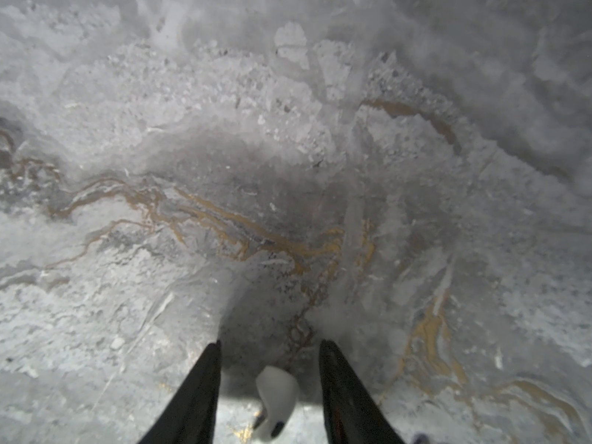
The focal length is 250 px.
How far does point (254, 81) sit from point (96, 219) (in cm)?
8.0

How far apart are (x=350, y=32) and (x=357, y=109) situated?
2.6cm

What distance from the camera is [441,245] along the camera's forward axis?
0.100 m

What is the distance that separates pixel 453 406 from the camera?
10.5 centimetres

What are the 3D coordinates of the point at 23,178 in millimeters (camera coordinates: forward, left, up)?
(88, 109, 16)

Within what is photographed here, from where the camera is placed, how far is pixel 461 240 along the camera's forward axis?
3.95 inches

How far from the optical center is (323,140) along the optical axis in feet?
0.308

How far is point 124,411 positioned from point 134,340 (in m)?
0.029

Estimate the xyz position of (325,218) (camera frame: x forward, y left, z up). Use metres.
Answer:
(0.096, -0.010, 0.001)

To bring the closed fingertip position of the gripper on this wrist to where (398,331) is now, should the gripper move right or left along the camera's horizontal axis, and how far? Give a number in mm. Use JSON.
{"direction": "right", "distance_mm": 50}

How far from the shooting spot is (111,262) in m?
0.093

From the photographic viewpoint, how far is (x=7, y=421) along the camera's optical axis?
95mm

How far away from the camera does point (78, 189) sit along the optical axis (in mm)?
90

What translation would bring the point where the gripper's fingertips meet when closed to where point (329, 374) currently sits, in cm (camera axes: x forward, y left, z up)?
(-0.4, -2.2, -0.2)

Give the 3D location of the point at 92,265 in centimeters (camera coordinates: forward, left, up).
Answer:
(9.2, 8.2, -1.7)

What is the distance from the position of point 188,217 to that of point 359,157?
6.9 cm

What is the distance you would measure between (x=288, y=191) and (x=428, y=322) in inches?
2.82

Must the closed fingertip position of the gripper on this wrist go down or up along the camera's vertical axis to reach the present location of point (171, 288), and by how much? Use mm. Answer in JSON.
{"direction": "up", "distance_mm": 23}

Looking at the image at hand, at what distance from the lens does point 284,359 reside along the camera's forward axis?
0.100 meters

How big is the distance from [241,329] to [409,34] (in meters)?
0.121

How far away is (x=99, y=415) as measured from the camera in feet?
0.320

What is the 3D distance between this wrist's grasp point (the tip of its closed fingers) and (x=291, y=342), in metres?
0.011
